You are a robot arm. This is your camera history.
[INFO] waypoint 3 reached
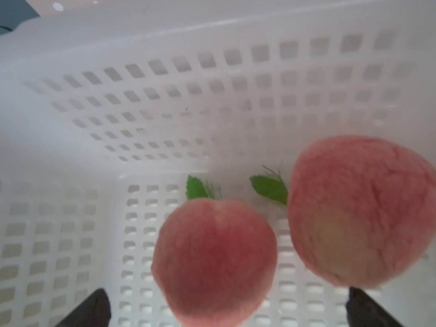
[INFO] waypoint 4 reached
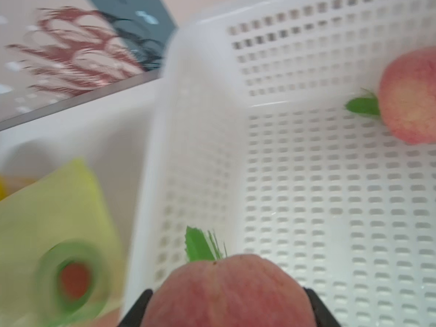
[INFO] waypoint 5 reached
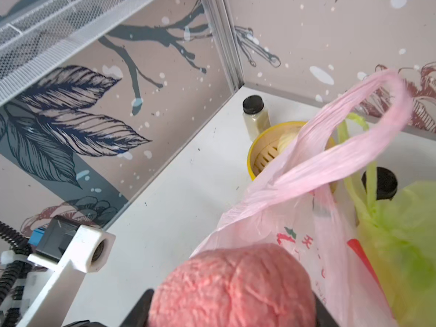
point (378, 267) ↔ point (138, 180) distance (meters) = 0.572
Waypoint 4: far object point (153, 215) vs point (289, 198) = point (289, 198)
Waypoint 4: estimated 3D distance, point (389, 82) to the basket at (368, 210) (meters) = 0.099
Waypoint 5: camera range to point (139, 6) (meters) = 0.413
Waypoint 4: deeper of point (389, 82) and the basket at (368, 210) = basket at (368, 210)
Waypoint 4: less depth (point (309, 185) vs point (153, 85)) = point (309, 185)
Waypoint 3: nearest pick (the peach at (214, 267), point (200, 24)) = point (200, 24)
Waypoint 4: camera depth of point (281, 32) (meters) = 0.209
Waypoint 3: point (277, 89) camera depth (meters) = 0.103
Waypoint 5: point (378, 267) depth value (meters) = 0.222
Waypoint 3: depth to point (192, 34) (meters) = 0.084
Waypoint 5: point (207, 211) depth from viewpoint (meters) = 0.507
